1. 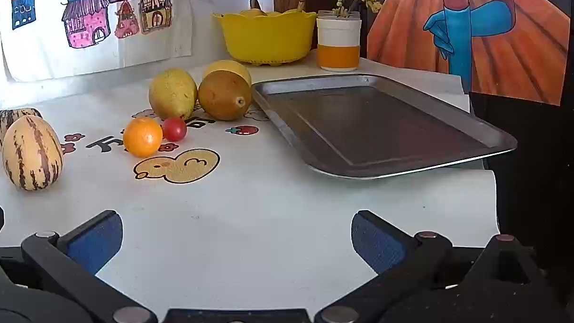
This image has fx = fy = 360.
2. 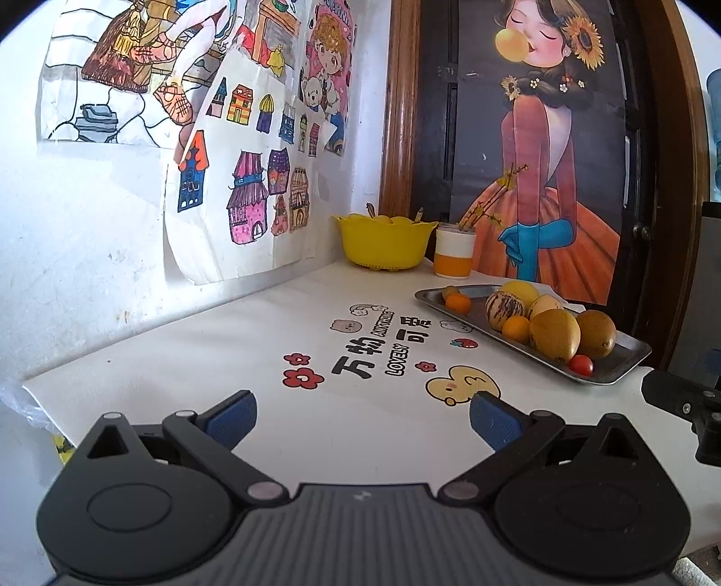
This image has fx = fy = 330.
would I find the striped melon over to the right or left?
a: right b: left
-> a
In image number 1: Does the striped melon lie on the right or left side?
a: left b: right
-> a
